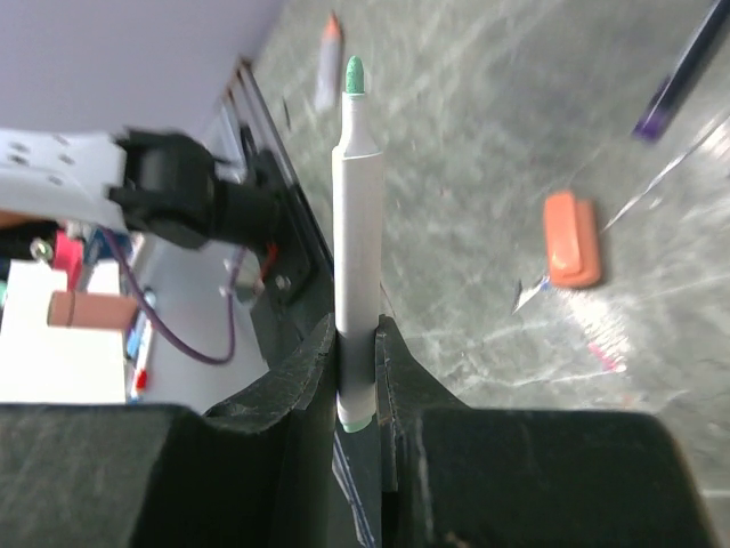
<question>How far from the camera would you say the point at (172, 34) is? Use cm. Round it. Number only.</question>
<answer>56</answer>
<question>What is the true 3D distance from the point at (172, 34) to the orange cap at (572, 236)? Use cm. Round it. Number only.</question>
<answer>57</answer>
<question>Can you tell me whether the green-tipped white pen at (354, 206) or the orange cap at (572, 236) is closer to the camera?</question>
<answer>green-tipped white pen</answer>
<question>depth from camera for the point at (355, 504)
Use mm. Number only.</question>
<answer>311</answer>
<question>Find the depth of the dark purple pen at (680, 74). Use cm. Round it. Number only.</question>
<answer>20</answer>
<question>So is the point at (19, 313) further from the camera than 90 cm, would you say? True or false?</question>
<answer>true</answer>
